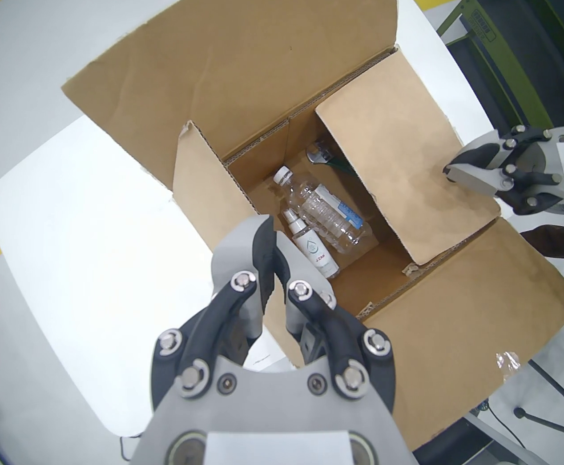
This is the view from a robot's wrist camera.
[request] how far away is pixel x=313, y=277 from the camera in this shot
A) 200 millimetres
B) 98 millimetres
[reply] B) 98 millimetres
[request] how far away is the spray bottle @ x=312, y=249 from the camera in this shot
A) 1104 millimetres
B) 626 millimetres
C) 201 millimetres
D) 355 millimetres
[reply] D) 355 millimetres
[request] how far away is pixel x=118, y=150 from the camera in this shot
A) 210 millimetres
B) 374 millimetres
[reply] B) 374 millimetres
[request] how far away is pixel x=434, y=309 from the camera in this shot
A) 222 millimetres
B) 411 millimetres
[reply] A) 222 millimetres
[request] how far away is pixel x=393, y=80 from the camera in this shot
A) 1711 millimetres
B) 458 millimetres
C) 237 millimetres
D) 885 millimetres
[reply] C) 237 millimetres
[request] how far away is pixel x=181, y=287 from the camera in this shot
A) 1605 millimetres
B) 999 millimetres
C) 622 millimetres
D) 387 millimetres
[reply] D) 387 millimetres
